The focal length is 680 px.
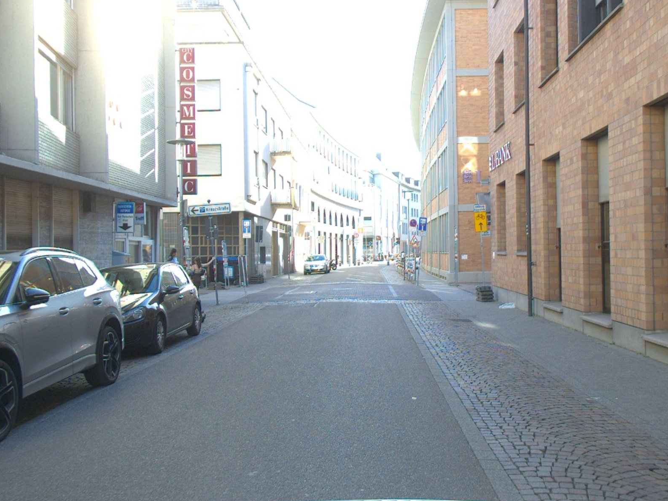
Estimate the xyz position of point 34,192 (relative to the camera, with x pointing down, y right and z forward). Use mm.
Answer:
(-1158, -6283, 14639)

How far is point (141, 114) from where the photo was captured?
20511 mm

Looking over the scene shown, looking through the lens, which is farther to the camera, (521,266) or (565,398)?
(521,266)

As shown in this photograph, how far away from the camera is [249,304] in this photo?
22.1 metres

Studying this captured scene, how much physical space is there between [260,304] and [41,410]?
14.4 meters

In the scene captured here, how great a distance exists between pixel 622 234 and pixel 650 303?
144 cm

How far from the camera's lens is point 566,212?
46.0 feet

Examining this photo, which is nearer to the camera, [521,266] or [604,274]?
[604,274]

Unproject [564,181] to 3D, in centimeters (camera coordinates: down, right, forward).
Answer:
(-139, 485, 1414)

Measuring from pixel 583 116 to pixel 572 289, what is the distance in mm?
3332

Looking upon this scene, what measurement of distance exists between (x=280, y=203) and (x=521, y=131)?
87.4ft

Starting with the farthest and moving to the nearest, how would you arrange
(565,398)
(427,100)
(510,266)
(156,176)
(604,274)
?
1. (427,100)
2. (156,176)
3. (510,266)
4. (604,274)
5. (565,398)

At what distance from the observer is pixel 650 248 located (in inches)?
388

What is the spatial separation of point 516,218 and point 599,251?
20.6ft

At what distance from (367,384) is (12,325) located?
12.5ft

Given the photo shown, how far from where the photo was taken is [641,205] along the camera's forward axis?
10.1 metres

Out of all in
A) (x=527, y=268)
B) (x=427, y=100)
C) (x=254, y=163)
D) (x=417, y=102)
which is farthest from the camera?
(x=417, y=102)

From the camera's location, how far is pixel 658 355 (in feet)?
31.4

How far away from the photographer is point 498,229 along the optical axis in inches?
859

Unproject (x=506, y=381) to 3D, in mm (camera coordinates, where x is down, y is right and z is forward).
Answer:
(1534, 2116, 8296)

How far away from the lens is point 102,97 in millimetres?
16729

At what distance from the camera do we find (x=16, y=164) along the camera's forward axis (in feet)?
40.4

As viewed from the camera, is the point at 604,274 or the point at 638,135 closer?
the point at 638,135
